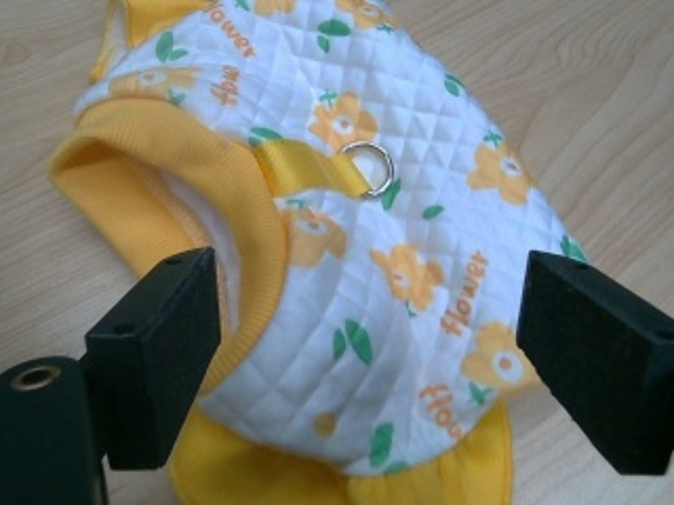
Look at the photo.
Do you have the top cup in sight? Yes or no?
No.
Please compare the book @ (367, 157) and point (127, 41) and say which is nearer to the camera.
I can't see the book here.
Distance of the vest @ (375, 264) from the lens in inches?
Somewhere near 6.2 in.
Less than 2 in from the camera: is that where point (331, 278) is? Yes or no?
No.
